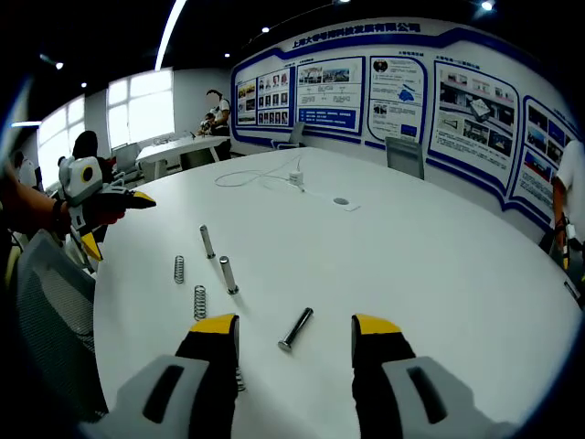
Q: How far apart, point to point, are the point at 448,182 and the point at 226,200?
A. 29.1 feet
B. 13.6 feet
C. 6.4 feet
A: C
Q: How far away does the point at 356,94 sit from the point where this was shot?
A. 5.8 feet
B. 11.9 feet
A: A
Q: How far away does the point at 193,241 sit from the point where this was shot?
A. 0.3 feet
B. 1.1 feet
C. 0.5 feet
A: B
